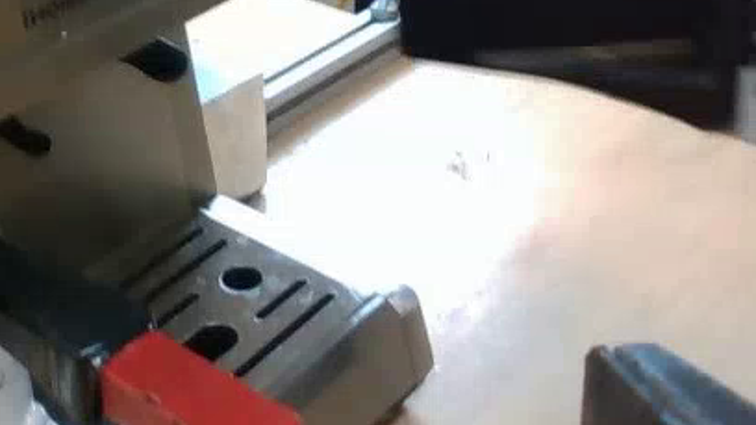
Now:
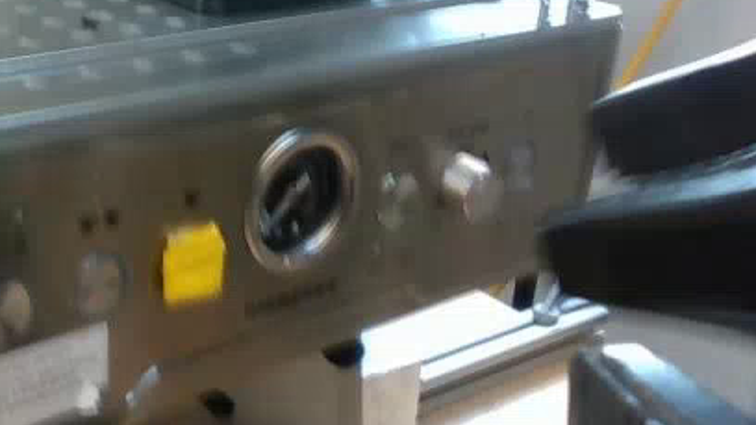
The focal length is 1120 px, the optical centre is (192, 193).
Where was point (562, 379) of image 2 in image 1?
[410, 70]
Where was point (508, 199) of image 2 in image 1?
out of view
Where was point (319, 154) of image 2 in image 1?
out of view
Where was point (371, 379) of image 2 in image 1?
[211, 103]
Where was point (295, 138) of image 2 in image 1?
out of view
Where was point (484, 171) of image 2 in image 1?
out of view
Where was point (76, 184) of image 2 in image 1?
out of view
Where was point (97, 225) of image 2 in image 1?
out of view
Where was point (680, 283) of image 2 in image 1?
moved
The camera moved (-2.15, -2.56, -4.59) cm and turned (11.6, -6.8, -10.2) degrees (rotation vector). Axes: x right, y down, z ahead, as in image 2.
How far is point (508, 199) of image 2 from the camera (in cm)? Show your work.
Same point in image 1: out of view, so can't triangulate
Depth ≈ 41.1 cm
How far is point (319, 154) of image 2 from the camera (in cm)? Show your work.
Same point in image 1: out of view, so can't triangulate
Depth ≈ 34.5 cm
